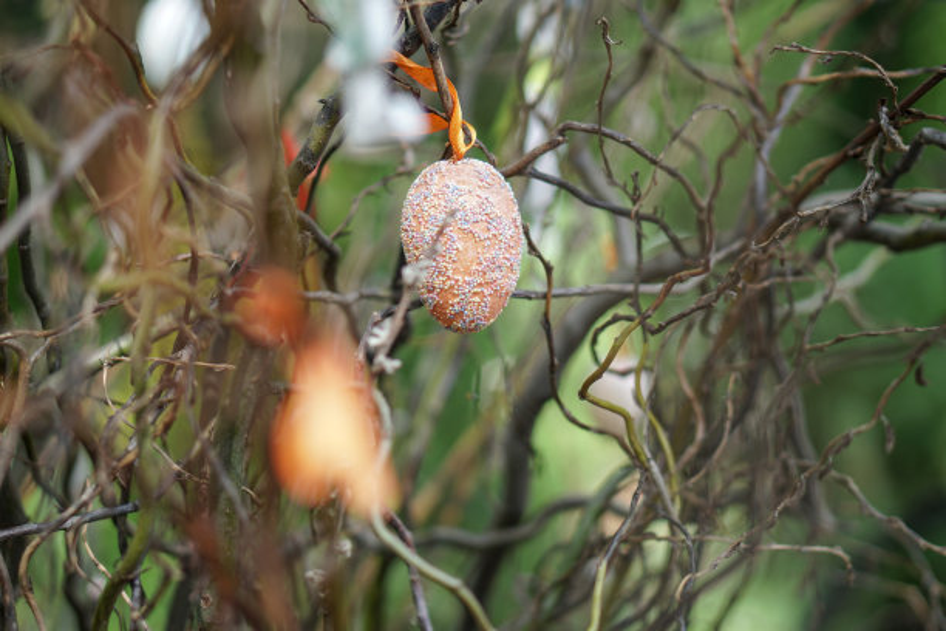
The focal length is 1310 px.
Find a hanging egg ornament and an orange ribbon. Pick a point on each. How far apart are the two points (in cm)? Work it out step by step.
Hanging egg ornament: pixel (462, 242), depth: about 45.3 cm
Orange ribbon: pixel (436, 119), depth: about 47.3 cm
Gap in the image plane: about 4.6 cm
Depth gap = 47.3 - 45.3 = 2.0 cm
Distance = sqrt(gap in the image plane^2 + depth gap^2) = sqrt(4.6^2 + 2.0^2) = 5.0 cm
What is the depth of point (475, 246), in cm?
45.5
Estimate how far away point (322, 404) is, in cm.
50.0
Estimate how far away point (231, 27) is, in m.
0.38
